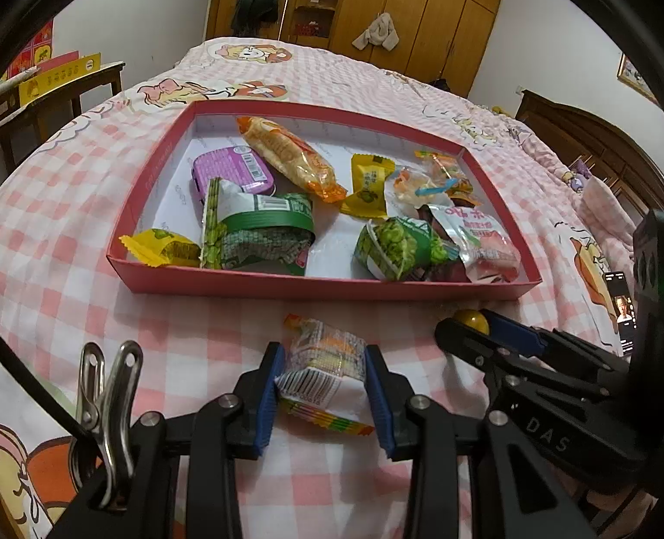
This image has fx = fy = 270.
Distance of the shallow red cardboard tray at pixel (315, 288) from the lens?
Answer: 11.8 cm
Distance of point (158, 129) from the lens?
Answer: 18.4 cm
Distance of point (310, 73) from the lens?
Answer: 60.2 cm
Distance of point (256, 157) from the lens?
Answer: 16.3 cm
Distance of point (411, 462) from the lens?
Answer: 9.9 cm
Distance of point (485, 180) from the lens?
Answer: 22.5 cm
